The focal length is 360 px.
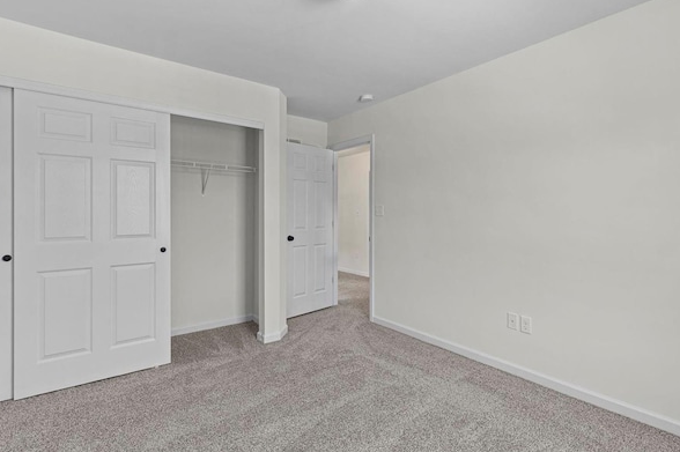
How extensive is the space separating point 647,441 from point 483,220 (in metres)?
1.63

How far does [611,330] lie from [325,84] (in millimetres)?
2878

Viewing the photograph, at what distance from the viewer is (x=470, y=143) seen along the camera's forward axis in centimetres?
302

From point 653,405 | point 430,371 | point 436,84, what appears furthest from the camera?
point 436,84

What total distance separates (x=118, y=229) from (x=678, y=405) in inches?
145

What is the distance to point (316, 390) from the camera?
2444 mm

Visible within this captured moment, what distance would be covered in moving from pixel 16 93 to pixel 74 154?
0.46m

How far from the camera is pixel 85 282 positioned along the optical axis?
2.53 m

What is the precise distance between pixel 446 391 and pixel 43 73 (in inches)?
134

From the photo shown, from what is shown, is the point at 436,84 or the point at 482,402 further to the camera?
the point at 436,84

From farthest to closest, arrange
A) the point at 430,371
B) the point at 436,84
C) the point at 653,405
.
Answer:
the point at 436,84
the point at 430,371
the point at 653,405

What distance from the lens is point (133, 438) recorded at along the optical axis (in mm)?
1910

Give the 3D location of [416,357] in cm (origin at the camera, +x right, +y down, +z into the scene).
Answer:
(64, 110, 301)

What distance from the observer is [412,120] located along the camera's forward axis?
138 inches

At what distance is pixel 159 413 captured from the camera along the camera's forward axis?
2.16 metres

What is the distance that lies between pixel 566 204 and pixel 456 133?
3.57 feet

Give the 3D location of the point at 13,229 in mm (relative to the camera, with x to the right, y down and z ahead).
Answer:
(-2071, 23, 2293)

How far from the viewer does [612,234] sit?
2.21m

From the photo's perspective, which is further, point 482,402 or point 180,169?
point 180,169

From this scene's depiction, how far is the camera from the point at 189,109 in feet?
9.68

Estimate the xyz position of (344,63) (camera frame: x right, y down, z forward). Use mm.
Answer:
(32, -1286, 2869)

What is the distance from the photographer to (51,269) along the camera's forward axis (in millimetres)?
2421

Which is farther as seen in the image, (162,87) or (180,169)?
(180,169)
